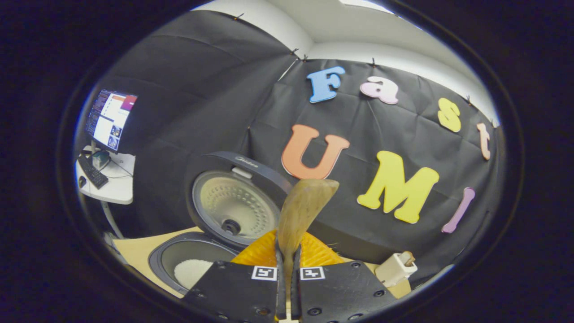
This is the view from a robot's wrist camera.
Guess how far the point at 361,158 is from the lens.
The camera is 651 millimetres from the point at 361,158.
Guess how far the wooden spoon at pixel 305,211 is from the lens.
The camera is 95 millimetres from the wooden spoon at pixel 305,211.
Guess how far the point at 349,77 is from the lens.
The camera is 724 millimetres from the point at 349,77.
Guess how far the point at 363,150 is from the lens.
The camera is 648 millimetres from the point at 363,150.
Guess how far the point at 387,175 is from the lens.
The camera is 571 millimetres from the point at 387,175.
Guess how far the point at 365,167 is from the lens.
The camera is 634 millimetres from the point at 365,167.
